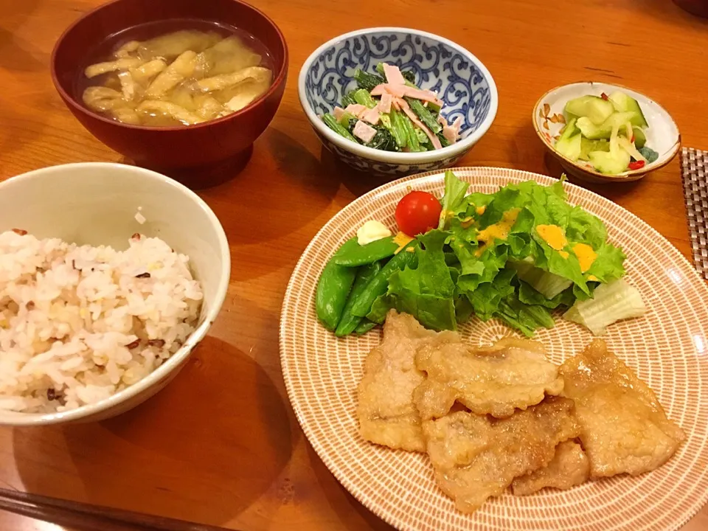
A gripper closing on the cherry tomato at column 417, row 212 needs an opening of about 3cm.
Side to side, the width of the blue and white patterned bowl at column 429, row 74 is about 13cm.
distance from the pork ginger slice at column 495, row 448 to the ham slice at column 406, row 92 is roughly 24cm
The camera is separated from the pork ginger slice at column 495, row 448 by 34cm.
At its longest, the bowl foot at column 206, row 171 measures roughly 7cm.
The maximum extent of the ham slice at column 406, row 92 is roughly 4cm.
